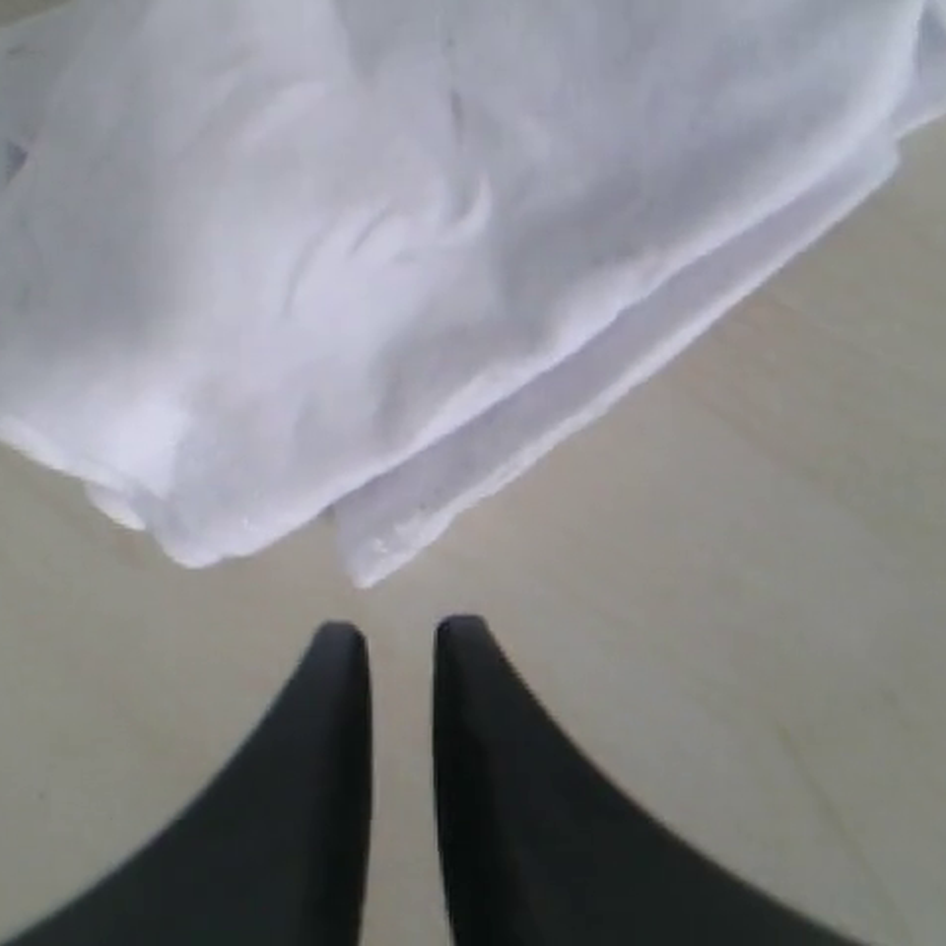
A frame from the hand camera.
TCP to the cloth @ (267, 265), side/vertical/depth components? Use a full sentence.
Move the gripper 2.6 cm left, 3.8 cm up and 9.2 cm forward.
